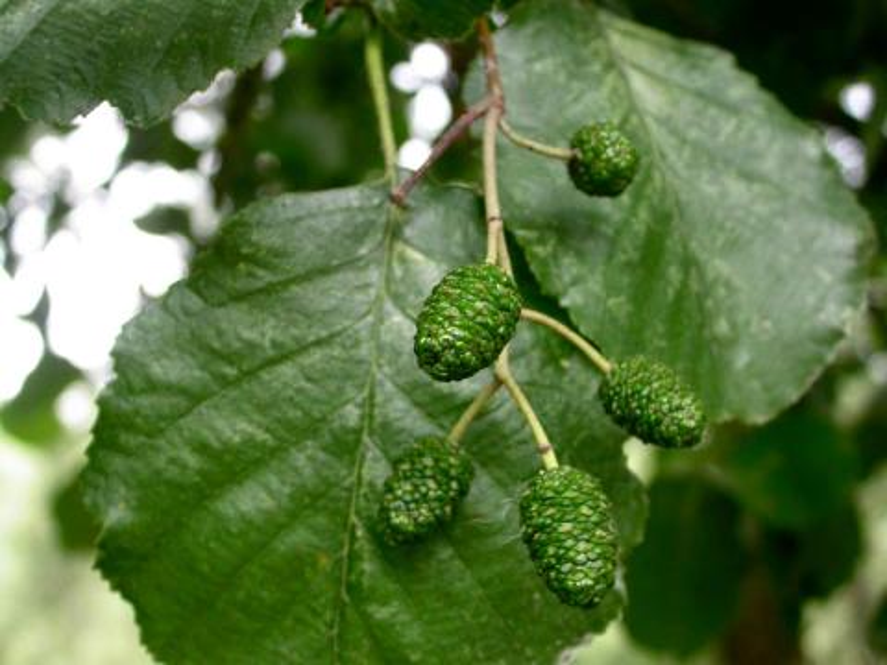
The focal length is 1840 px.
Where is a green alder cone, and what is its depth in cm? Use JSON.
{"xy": [570, 534], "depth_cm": 21.2}
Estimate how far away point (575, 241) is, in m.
0.25
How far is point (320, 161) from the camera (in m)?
0.44
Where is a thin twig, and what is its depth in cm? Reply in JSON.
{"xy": [490, 143], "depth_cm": 24.1}
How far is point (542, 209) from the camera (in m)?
0.25
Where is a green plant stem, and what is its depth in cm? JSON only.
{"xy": [499, 233], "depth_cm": 23.2}
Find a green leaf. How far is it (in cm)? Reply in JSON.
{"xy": [684, 568], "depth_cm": 42.7}
